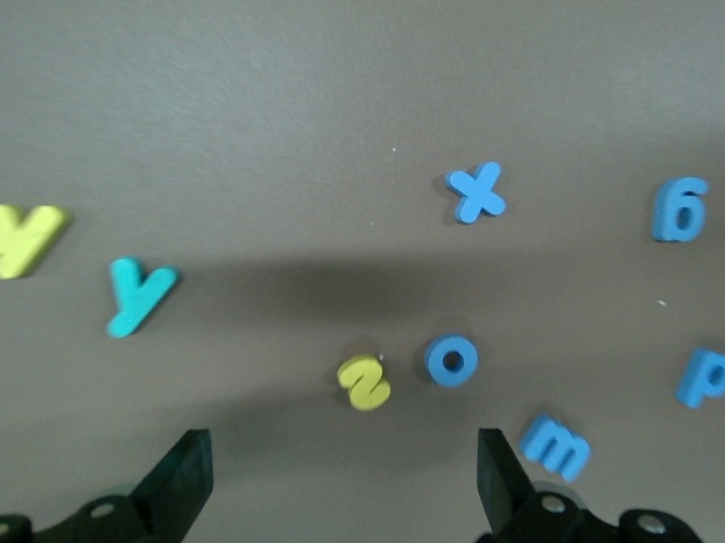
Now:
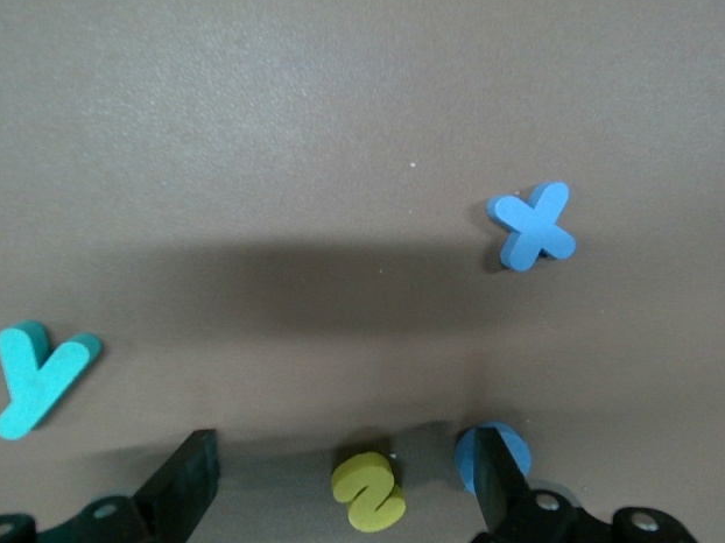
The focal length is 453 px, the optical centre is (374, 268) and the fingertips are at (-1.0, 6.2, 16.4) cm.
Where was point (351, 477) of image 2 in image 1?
[352, 368]
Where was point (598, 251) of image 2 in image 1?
[522, 210]
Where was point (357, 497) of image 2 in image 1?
[356, 383]
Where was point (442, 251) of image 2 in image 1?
[415, 209]
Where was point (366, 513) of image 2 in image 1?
[362, 395]
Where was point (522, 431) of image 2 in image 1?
[472, 339]
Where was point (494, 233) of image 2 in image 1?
[450, 197]
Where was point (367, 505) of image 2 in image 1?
[363, 389]
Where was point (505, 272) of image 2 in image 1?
[458, 224]
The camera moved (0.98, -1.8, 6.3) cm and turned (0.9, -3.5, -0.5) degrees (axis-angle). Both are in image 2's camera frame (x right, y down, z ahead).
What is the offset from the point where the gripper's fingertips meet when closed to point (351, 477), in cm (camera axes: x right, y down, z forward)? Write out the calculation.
Match in image 1: (352, 368)
Lens distortion: small
With the camera's turn undone = (352, 368) rotated by (-0.9, 3.5, 0.5) degrees = (379, 375)
Parallax in y = 375 - 477 = -102 px
Pixels from centre = 375 - 268 = 107 px
Depth = (focal length * move down - pixels from centre * move ahead) / parallax = (453 * (-1.8) - 107 * 6.3) / (-102) = (-815.4 - 674.1) / (-102) = -1489.5 / (-102) = 14.6 cm
Right of the camera = (x - centre x) * depth / focal length = (351 - 374) * 14.6 / 453 = -0.7 cm
Down from the camera = (y - centre y) * depth / focal length = (477 - 268) * 14.6 / 453 = 6.7 cm
Offset = (right, down, depth) - fingertips = (-0.7, 6.7, 14.6) - (-1.0, 6.2, 16.4) = (0.3, 0.5, -1.8) cm
Is that point where the fingertips would close? yes
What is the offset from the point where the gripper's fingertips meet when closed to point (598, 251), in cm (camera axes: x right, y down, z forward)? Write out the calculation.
Match in image 1: (522, 210)
Lens distortion: small
With the camera's turn undone = (522, 210) rotated by (-0.9, 3.5, 0.5) degrees = (553, 217)
Parallax in x = 553 - 598 = -45 px
Pixels from centre = 553 - 374 = 179 px
Depth = (focal length * move right - pixels from centre * move ahead) / parallax = (453 * 0.98 - 179 * 6.3) / (-45) = (443.94 - 1127.7) / (-45) = -683.76 / (-45) = 15.2 cm
Right of the camera = (x - centre x) * depth / focal length = (598 - 374) * 15.2 / 453 = 7.5 cm
Down from the camera = (y - centre y) * depth / focal length = (251 - 268) * 15.2 / 453 = -0.6 cm
Offset = (right, down, depth) - fingertips = (7.5, -0.6, 15.2) - (-1.0, 6.2, 16.4) = (8.5, -6.8, -1.2) cm
Is that point where the fingertips would close? no
